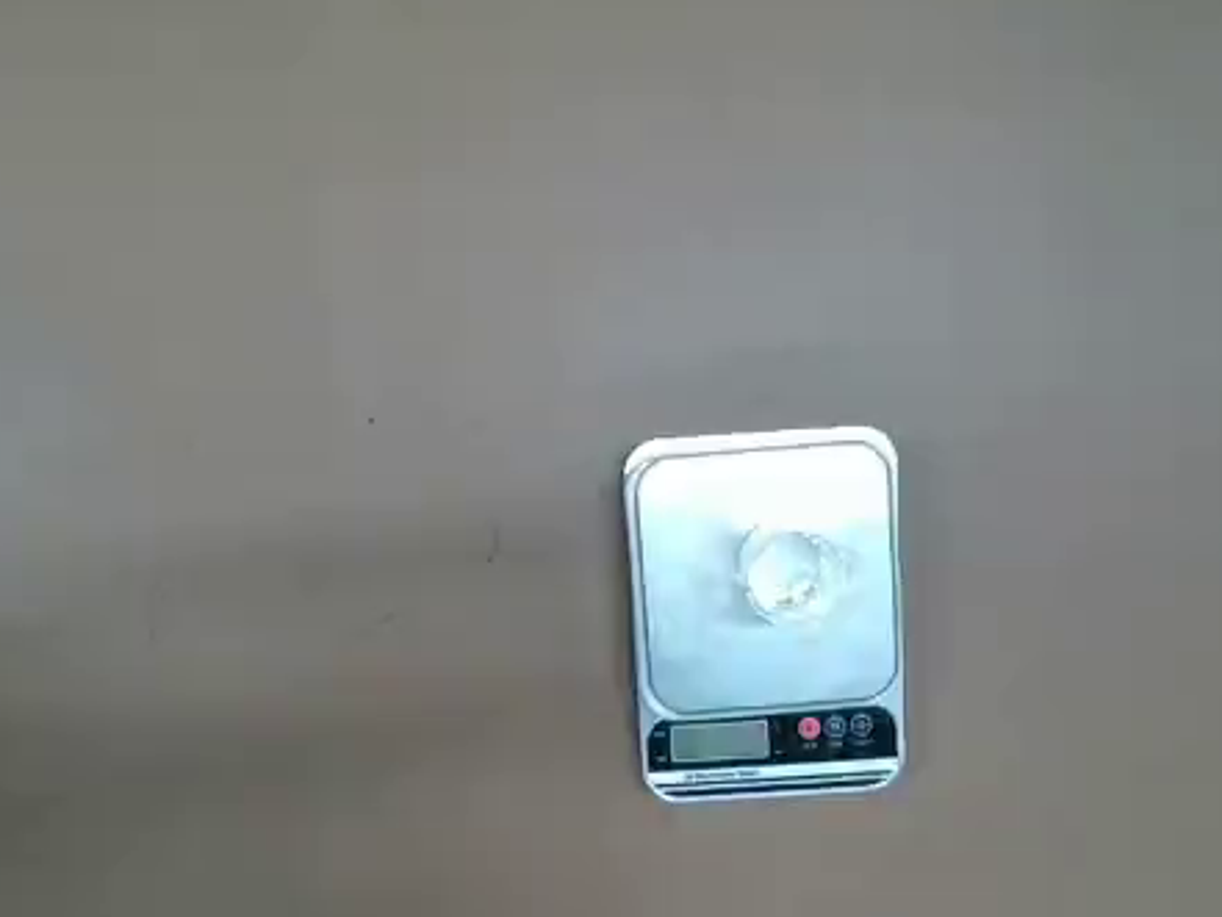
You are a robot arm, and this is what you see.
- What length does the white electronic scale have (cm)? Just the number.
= 20.2
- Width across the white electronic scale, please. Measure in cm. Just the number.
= 14.1
